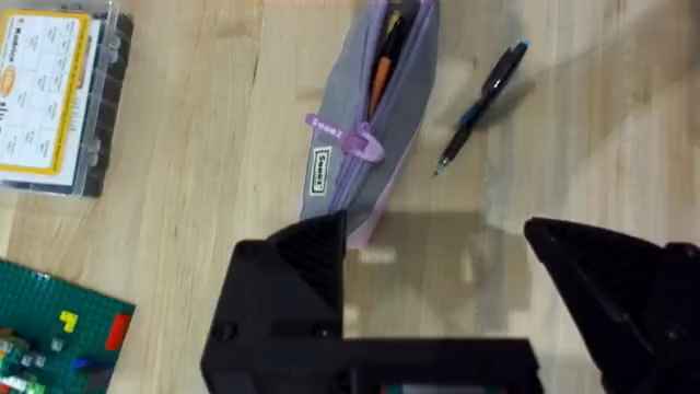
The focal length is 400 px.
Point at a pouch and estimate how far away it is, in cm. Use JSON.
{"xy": [361, 146], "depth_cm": 27.2}
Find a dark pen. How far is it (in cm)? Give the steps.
Pixel: (509, 61)
Edge pixels: (435, 176), (522, 42)
Size in the image = sqrt((522 - 435)**2 + (176 - 42)**2) = 160 px
True size ~ 14.7 cm
Distance = focal length * true size / size in the image = 400 * 14.7 / 160 = 36.8 cm
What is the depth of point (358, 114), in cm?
27.7
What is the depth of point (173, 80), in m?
0.403
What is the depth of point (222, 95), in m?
0.395
